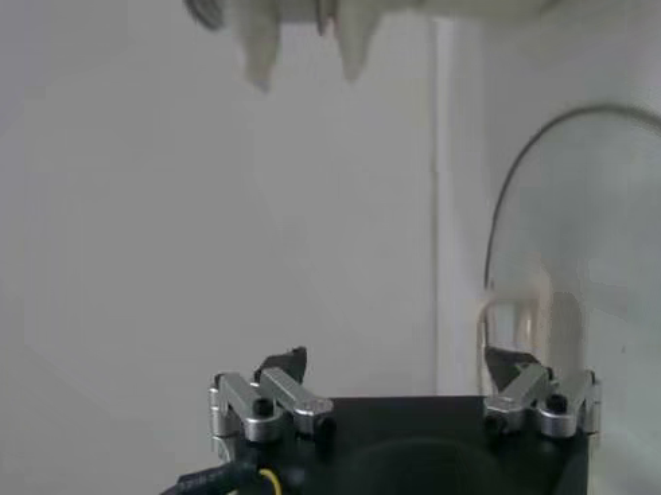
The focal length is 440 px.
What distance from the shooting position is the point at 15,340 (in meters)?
0.619

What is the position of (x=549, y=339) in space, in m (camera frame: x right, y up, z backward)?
(0.154, -0.065, -0.296)

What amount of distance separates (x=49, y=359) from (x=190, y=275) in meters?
0.224

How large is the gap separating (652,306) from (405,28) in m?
0.466

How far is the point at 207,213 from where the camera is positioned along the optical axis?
0.588 m

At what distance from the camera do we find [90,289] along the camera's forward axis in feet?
1.989

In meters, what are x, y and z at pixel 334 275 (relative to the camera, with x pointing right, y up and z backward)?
(0.007, -0.037, -0.601)

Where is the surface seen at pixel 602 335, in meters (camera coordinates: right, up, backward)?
(0.155, -0.050, -0.237)

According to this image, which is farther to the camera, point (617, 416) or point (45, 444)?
point (45, 444)

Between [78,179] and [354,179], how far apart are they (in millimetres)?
345

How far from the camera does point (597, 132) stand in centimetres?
23.4

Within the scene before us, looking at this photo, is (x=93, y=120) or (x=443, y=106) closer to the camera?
(x=443, y=106)

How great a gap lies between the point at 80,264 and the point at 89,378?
6.24 inches

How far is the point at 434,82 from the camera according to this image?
21.91 inches

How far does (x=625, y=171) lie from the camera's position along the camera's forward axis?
0.698 feet

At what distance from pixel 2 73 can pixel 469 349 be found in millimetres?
630

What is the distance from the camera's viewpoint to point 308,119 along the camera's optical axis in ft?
1.862

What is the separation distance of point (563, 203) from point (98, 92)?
1.783 feet

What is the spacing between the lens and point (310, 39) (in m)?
0.551

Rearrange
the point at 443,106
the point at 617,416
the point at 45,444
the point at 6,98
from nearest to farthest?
the point at 617,416 < the point at 443,106 < the point at 6,98 < the point at 45,444

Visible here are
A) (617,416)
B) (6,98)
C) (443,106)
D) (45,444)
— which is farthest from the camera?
(45,444)

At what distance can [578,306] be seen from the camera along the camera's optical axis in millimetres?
260

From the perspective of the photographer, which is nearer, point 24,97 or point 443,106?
point 443,106
